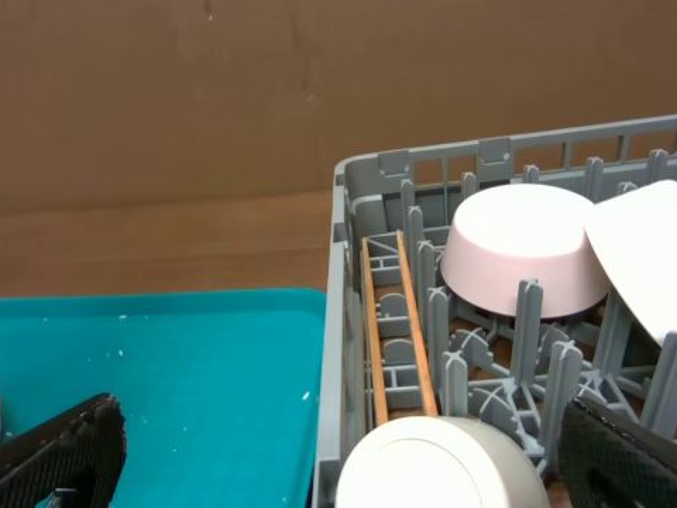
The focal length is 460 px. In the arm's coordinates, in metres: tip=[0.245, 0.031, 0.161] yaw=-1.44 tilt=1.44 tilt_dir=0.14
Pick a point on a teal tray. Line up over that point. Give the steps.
Teal tray: at (205, 359)
Where the gripper would land: below the image
Error right in the image ≈ -0.134 m
Error up in the image ≈ 0.205 m
Image right, in the arm's axes = (cos(yaw), sin(yaw)) = (cos(-1.44), sin(-1.44)) = (0.130, -0.991)
Image up, in the arm's axes = (-sin(yaw), cos(yaw)) = (0.991, 0.130)
Move = error right × image right + error up × image up = -0.134 × (0.130, -0.991) + 0.205 × (0.991, 0.130) = (0.186, 0.159) m
Goal = tip + move = (0.245, 0.031) + (0.186, 0.159) = (0.431, 0.190) m
Distance to move = √(0.186² + 0.159²) = 0.245 m
Lined up before moving (within 0.02 m)? 0.245 ≥ 0.02, so no
